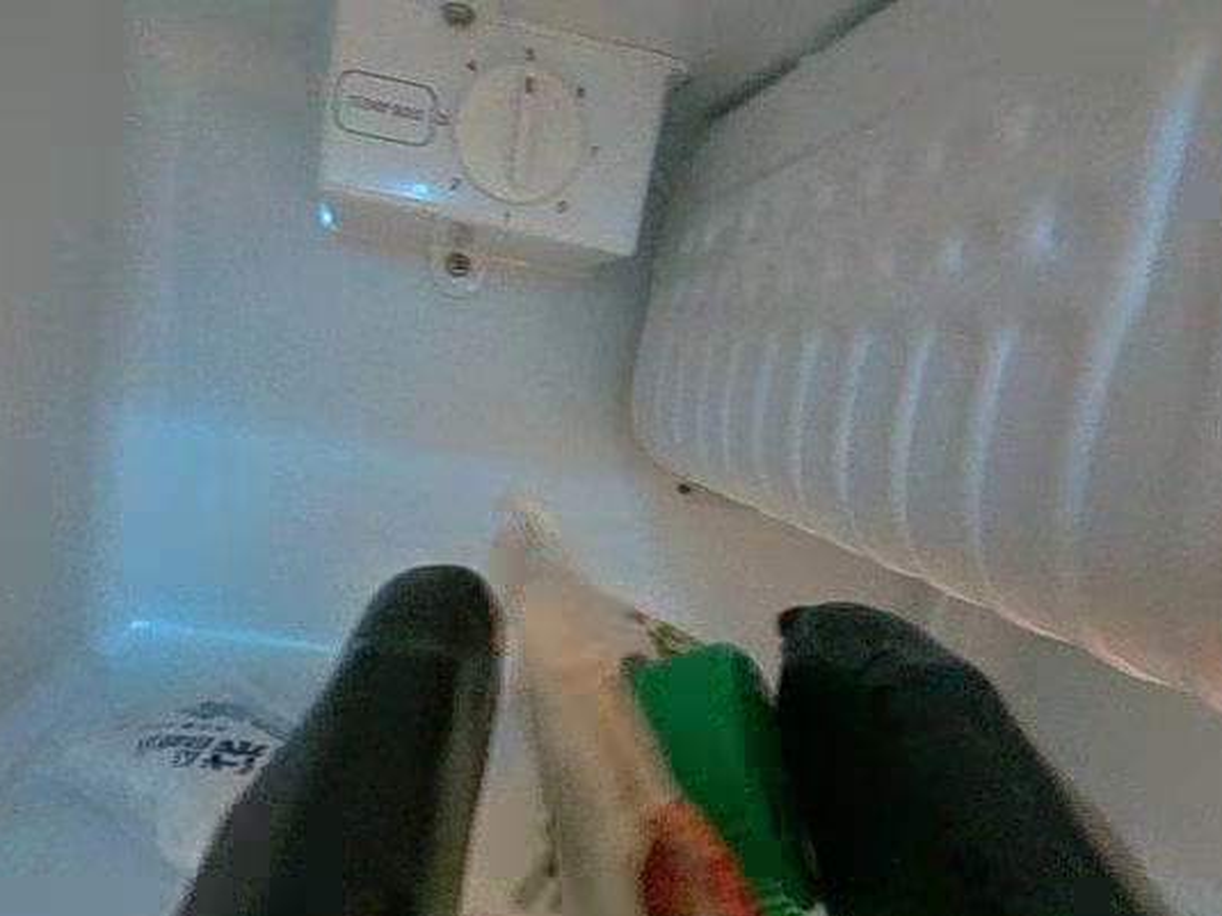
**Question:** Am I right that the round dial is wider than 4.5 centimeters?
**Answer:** No.

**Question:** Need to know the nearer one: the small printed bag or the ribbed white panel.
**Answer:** The ribbed white panel.

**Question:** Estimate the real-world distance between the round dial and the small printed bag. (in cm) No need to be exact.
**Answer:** 17 centimeters.

